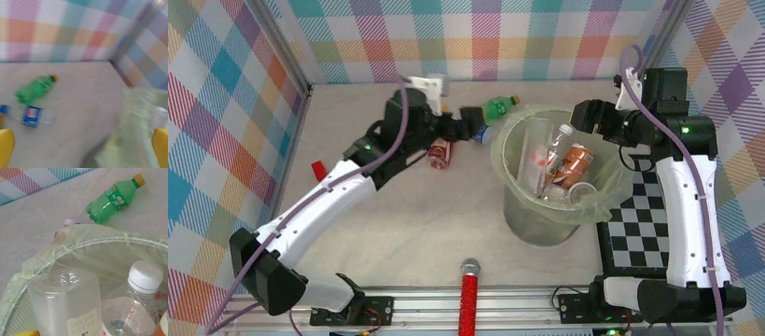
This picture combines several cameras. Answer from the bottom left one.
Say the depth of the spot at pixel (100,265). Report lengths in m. 0.207 meters
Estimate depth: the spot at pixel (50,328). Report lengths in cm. 16.7 centimeters
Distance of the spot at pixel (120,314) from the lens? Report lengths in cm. 19.9 centimeters
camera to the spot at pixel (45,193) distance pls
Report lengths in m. 0.742 meters
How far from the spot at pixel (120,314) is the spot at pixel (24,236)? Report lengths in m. 0.606 meters
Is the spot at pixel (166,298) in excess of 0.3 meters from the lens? no
